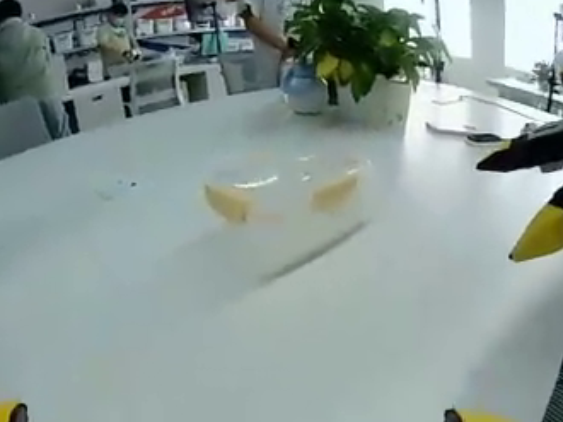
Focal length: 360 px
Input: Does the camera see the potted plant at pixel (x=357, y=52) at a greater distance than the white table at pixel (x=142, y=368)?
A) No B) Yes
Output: B
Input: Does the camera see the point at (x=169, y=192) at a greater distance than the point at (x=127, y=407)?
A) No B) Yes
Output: B
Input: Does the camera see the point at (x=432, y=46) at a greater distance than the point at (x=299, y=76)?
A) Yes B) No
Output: B
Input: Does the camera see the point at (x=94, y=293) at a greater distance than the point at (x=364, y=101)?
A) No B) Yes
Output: A
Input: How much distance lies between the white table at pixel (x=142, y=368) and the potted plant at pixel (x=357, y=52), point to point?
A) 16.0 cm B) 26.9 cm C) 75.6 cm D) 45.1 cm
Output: C
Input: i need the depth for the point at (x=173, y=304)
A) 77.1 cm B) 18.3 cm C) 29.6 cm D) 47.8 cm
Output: C
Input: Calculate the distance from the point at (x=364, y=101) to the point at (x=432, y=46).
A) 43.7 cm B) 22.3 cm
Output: B
